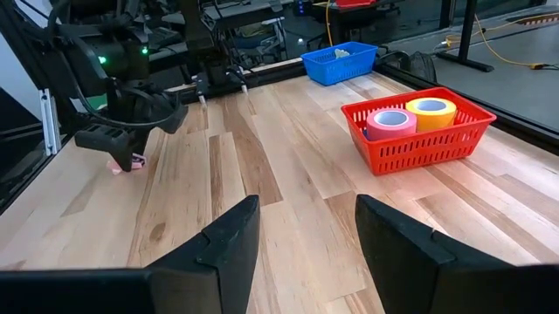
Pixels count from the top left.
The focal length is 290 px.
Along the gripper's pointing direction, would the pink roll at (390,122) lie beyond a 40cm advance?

Nope.

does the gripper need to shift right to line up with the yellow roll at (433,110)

Yep.

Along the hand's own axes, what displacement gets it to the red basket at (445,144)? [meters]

0.181m to the right, 0.047m down and 0.223m forward.

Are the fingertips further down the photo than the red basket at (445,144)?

Yep.

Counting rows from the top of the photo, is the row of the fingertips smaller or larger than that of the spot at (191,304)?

Smaller.

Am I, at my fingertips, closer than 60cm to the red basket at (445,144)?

Yep.

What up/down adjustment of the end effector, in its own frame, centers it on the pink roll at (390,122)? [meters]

0.029m down.

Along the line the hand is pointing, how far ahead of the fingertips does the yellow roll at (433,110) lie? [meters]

About 0.271m.

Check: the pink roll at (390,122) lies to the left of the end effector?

Nope.

